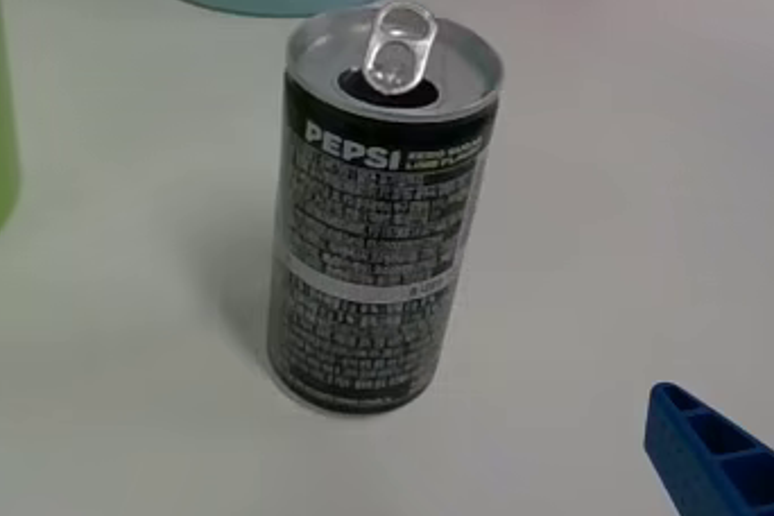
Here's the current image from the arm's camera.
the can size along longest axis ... 112 mm
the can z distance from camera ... 198 mm
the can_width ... 49 mm
